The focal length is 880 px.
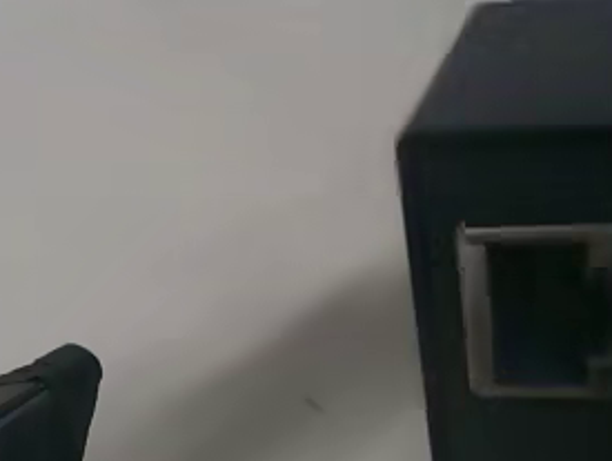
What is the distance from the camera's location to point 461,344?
3.03 inches

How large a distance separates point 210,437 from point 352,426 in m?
0.047

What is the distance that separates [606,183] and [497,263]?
11mm

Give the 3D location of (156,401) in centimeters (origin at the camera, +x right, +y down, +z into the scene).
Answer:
(-3.6, 4.1, 20.8)

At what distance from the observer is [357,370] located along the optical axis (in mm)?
259

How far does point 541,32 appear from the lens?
10.2 cm

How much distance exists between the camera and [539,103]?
0.250ft

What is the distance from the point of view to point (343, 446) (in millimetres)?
233

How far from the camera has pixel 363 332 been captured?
0.272 metres

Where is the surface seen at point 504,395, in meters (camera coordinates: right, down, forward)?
(0.018, 0.015, 0.079)

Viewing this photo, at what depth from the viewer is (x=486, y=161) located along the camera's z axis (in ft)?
0.235

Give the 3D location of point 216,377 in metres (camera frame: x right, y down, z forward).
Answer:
(-0.023, 0.038, 0.225)

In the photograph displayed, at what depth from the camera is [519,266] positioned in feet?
0.242

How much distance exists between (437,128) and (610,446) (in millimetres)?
34

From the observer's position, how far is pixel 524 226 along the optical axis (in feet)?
0.238

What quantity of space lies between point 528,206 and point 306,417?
0.556ft
